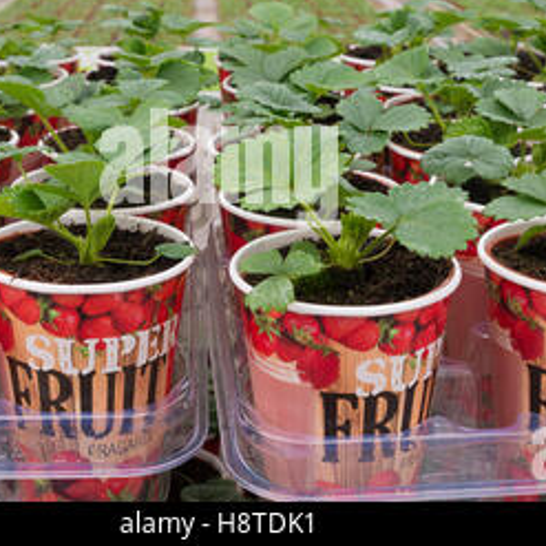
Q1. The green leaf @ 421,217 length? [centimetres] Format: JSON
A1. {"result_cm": 6.9}

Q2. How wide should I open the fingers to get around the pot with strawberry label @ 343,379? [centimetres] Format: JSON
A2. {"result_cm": 11.3}

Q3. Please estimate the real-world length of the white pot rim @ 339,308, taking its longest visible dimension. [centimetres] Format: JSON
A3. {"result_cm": 12.1}

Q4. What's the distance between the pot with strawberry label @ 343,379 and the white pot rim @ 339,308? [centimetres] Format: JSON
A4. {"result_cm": 4.4}

